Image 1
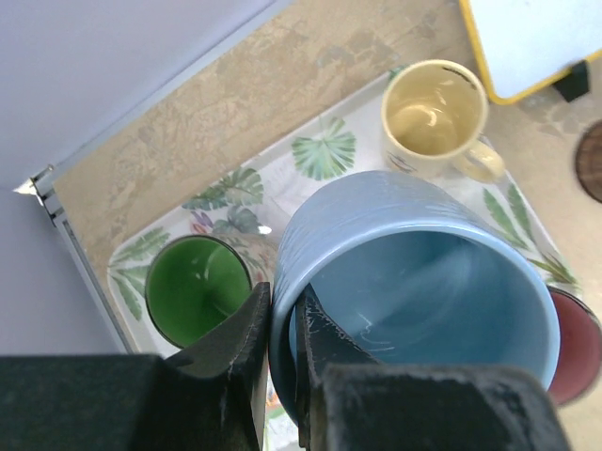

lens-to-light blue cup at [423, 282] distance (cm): 19
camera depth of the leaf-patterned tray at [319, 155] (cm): 40
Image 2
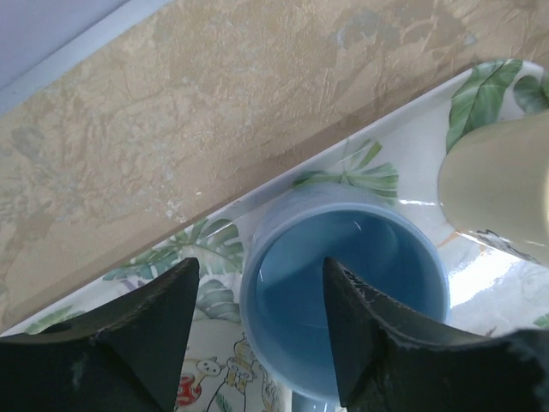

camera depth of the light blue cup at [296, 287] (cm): 23
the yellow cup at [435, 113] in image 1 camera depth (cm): 35
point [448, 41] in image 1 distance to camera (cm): 38
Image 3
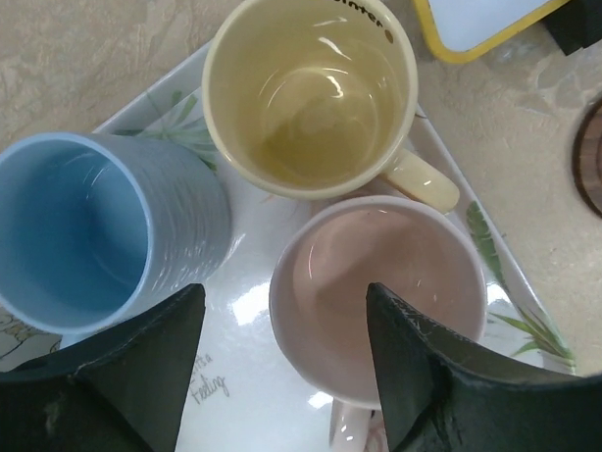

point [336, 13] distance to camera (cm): 15
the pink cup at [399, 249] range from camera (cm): 22
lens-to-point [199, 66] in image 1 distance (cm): 44
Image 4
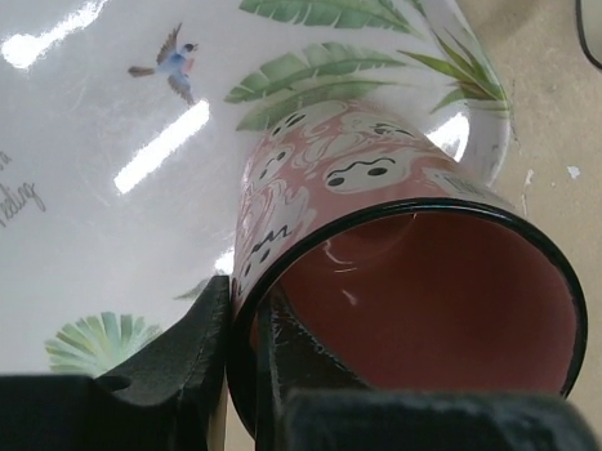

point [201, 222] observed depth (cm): 24
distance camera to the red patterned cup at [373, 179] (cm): 12
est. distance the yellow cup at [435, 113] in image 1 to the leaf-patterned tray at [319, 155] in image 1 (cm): 12
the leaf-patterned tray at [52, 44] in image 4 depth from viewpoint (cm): 21
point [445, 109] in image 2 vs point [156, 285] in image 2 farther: point [445, 109] in image 2
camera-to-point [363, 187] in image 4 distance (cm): 12
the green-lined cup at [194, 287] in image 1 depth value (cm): 38
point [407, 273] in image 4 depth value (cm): 20
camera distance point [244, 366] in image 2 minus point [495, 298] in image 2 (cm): -3
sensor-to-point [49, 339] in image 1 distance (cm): 42
